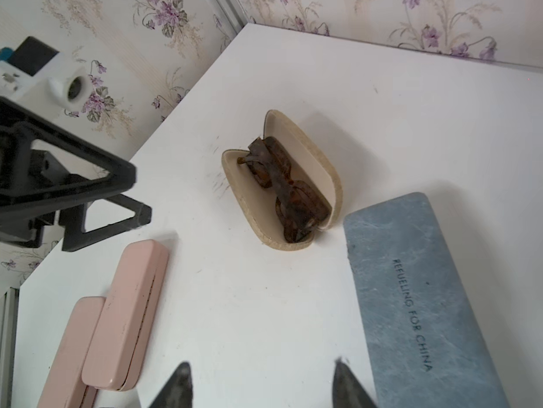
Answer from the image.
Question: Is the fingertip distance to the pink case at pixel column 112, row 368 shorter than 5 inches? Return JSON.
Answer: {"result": false}

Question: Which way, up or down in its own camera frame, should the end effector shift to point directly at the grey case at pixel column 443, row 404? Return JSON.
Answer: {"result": "down"}

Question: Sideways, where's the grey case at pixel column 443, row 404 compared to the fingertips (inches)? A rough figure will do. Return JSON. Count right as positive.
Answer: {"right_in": 4}

